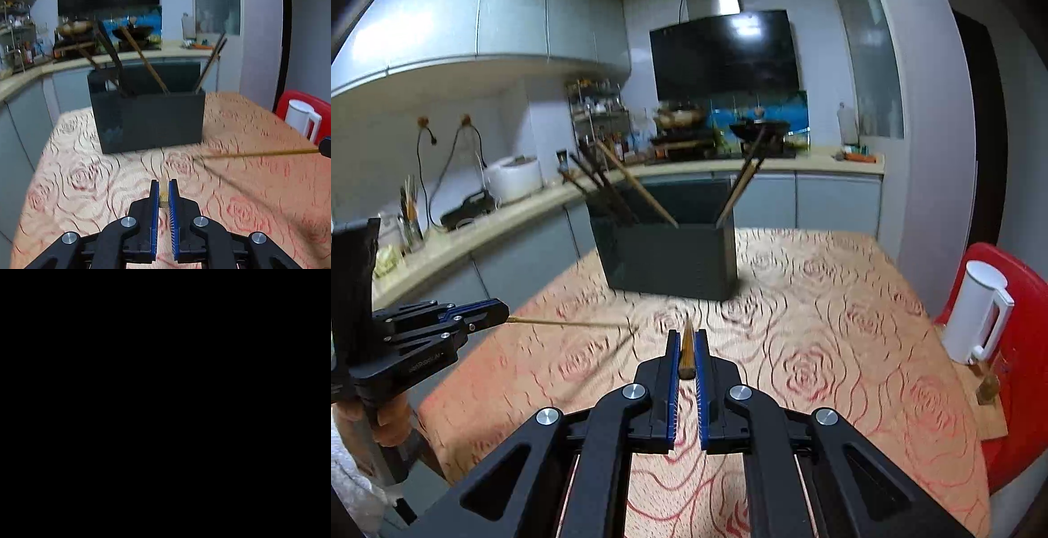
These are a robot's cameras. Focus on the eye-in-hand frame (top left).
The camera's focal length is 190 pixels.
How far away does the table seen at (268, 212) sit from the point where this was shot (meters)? 0.233 meters.
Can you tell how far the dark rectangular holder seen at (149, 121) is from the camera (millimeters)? 344 millimeters.
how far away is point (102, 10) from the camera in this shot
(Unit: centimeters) 129.7 centimeters.
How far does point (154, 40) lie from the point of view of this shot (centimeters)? 153.6 centimeters.
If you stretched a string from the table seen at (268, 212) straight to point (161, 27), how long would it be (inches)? 65.6 inches.
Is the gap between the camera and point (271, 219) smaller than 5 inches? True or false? False.
